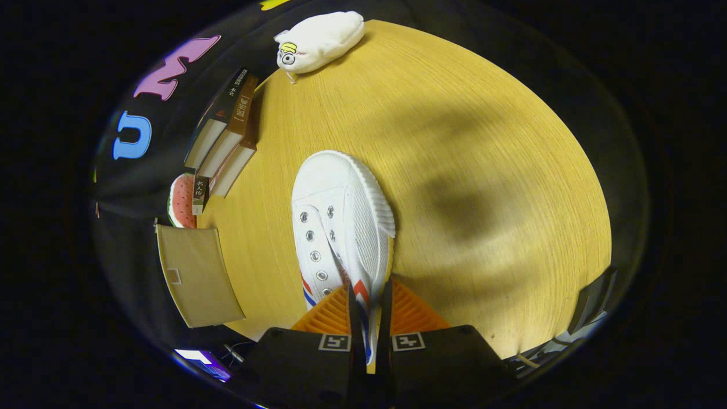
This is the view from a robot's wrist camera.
lens-to-white canvas shoe at 341,218 distance:
13.5 cm
larger camera distance the surface at 439,330 or the wooden table at 489,168:
the wooden table at 489,168
dist the white canvas shoe at 341,218 to the wooden table at 489,168:
12.3 cm
depth of the surface at 417,187:
15.4 cm
depth at the surface at 360,265:
12.1 cm
the surface at 283,322 vs the surface at 383,239 depth delta:
9.4 cm
